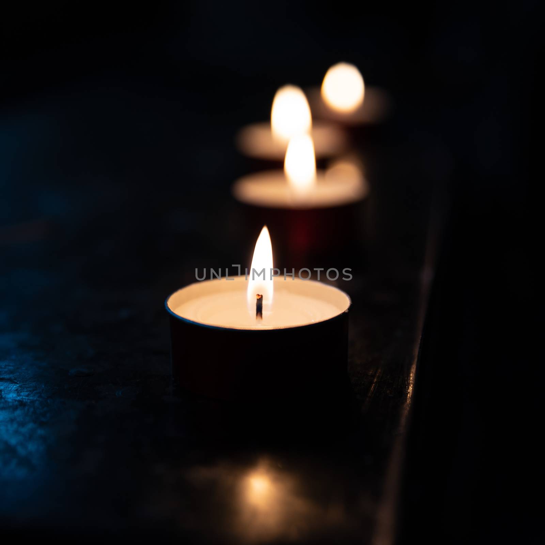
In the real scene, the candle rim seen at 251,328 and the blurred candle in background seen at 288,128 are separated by 245 mm, point to point.
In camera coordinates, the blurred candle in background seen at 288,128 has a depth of 427 mm.
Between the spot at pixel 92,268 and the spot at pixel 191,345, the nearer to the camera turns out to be the spot at pixel 191,345.
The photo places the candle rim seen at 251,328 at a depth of 192 mm.
